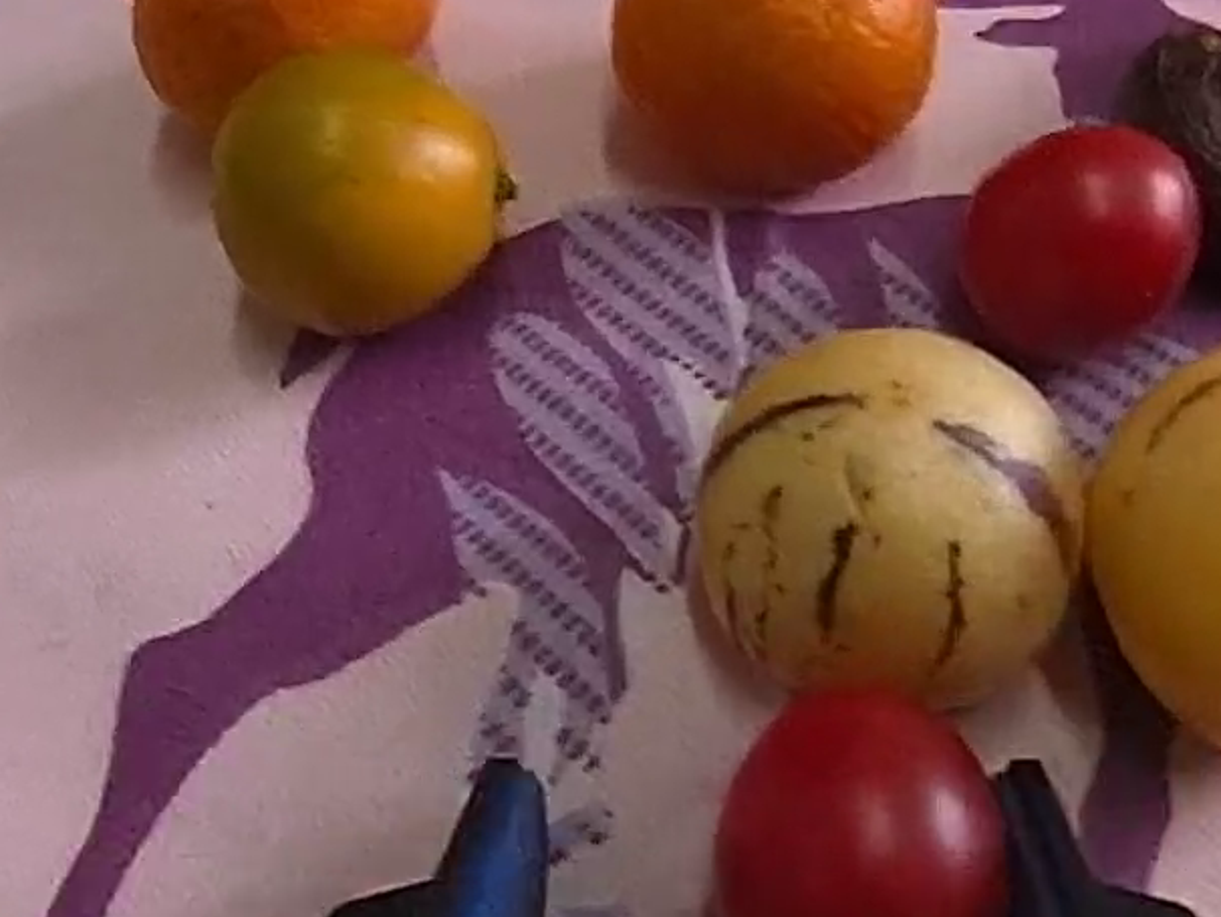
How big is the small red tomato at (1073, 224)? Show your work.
Physical size ~ 2.6 cm
Edges: (1032, 142), (1127, 333)
Size in the image = sqrt((1127 - 1032)**2 + (333 - 142)**2) = 213 px
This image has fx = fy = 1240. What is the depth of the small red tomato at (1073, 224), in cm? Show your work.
Distance from the camera = focal length * physical size / size in the image = 1240 * 2.6 / 213 = 15.1 cm
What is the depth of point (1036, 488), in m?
0.115
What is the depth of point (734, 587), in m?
0.121
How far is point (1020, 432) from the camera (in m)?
0.117
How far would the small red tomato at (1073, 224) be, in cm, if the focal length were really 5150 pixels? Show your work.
Distance from the camera = focal length * physical size / size in the image = 5150 * 2.6 / 213 = 62.9 cm
